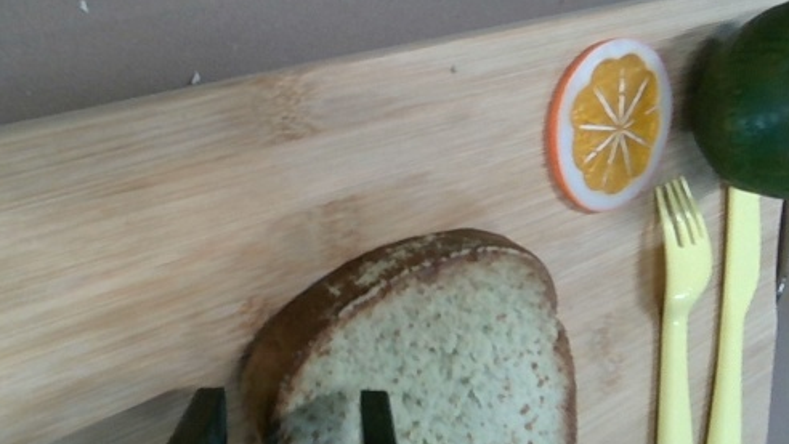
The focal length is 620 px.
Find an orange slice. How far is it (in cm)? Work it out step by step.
Location: (610, 119)
Endpoints: (583, 206), (633, 41)
Span in the image = sqrt((633 - 583)^2 + (206 - 41)^2) = 172 px
Actual span: about 5.7 cm
Distance from the camera = focal length * actual span / span in the image = 620 * 5.7 / 172 = 20.5 cm
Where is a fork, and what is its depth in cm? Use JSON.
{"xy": [688, 246], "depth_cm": 22.9}
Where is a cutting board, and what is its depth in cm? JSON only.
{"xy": [56, 274], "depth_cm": 14.0}
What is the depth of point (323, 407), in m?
0.157
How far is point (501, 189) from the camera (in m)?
0.195
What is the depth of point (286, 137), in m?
0.159
